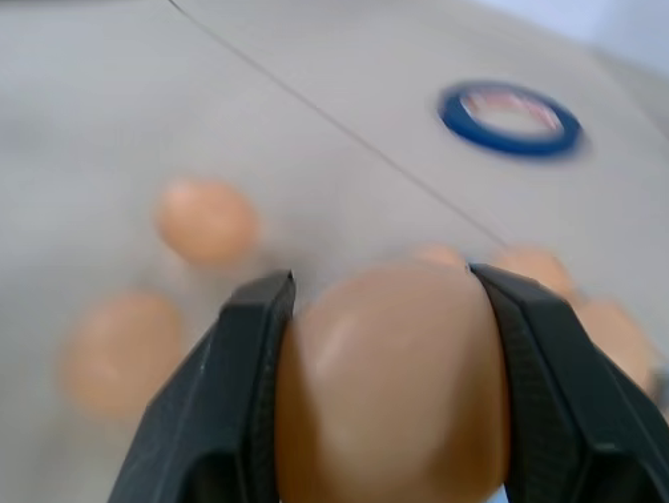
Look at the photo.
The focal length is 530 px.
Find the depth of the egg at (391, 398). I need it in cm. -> 7.0
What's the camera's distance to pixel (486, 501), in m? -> 0.074
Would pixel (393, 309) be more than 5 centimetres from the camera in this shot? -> Yep.
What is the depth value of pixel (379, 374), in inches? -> 2.8
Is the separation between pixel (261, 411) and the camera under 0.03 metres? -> Nope.
